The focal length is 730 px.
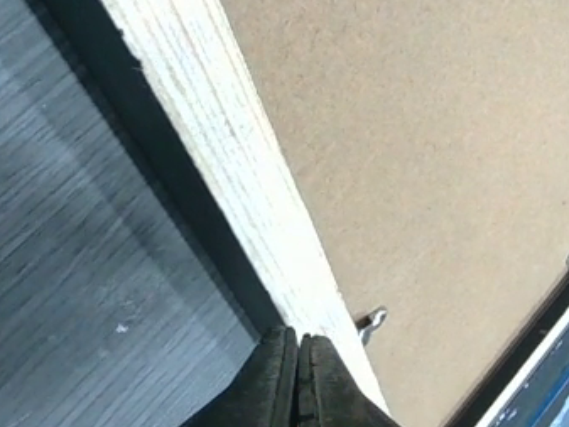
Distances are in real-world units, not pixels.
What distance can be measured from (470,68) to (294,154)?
62mm

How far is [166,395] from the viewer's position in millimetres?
167

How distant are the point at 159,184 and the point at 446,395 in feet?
0.628

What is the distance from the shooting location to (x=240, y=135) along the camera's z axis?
12.8 cm

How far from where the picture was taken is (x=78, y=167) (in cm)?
12.2

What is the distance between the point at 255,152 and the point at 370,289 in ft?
0.274

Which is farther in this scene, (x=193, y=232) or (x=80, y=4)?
(x=193, y=232)

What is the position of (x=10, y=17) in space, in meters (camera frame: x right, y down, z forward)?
(-0.037, -0.027, 0.102)

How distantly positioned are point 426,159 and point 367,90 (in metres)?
0.040

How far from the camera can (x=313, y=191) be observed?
0.543 ft

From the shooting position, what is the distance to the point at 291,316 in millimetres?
165

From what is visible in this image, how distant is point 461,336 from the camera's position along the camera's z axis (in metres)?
0.269

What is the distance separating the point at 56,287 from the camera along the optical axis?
129 mm

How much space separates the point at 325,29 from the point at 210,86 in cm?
3.6

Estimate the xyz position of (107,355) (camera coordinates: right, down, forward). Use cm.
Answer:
(-3.6, 2.9, 14.7)

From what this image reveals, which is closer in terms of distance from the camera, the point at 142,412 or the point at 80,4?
the point at 80,4

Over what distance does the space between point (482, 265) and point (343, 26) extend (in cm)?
13.3

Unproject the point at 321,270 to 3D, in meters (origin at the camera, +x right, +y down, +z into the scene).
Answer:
(0.009, 0.013, 0.167)

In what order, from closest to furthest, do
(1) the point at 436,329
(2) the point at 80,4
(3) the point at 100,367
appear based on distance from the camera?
(2) the point at 80,4, (3) the point at 100,367, (1) the point at 436,329

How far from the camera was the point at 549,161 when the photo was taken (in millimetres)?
256

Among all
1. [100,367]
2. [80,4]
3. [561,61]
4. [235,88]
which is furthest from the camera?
[561,61]

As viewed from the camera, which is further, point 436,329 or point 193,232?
point 436,329

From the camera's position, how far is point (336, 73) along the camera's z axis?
0.502 feet
